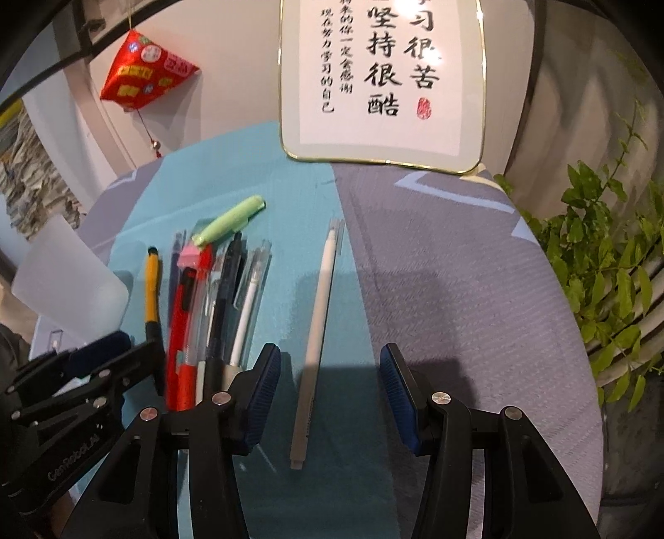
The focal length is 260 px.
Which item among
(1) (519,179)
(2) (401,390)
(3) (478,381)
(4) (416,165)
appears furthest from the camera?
(1) (519,179)

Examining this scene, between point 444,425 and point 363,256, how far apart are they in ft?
0.385

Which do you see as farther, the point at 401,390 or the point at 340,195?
the point at 340,195

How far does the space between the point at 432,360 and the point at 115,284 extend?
0.236 m

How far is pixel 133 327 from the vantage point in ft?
0.503

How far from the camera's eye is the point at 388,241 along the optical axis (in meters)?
0.167

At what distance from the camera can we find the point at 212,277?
15.8cm

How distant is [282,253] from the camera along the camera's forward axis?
0.172 metres

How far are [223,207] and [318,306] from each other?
5.41 inches

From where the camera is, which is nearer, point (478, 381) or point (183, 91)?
point (478, 381)

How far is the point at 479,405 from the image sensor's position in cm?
10.5

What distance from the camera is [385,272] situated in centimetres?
15.5

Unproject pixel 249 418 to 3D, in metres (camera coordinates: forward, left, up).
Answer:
(0.069, 0.025, -0.042)

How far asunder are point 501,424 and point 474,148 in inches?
8.60

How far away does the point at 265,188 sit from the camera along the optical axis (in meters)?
0.216

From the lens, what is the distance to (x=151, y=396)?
12.3cm

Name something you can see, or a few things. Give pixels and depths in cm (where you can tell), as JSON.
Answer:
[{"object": "leafy plant", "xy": [606, 258]}, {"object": "gold-framed calligraphy sign", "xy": [382, 79], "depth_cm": 16.8}, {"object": "white pen", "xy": [320, 307], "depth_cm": 14.4}]

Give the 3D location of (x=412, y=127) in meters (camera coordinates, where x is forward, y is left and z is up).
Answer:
(0.187, -0.072, 0.137)
